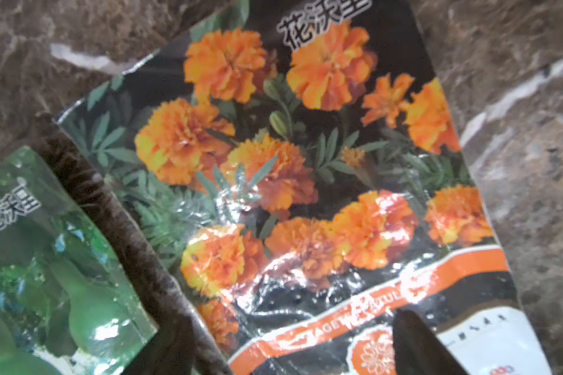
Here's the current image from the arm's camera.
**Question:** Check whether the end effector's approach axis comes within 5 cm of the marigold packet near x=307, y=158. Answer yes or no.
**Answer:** yes

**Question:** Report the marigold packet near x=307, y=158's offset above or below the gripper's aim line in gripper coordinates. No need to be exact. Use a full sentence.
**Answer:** The gripper's vertical error to the marigold packet near x=307, y=158, expressed in its own frame, is 3 cm up.

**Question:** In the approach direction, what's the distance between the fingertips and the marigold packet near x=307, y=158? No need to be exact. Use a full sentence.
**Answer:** In the pointing direction, the distance still to close between the jaws and the marigold packet near x=307, y=158 is 4 cm.

